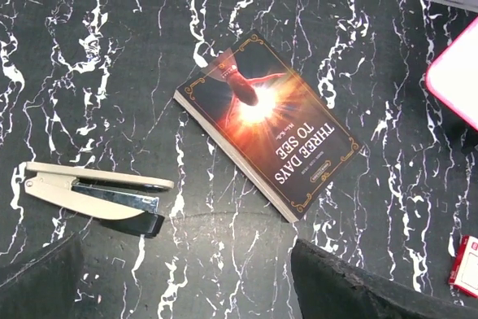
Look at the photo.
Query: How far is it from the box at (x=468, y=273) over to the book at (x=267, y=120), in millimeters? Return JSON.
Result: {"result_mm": 329}
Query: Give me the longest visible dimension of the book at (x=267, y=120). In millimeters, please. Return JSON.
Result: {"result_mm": 207}
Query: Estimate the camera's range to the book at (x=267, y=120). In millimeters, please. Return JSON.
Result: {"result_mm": 430}
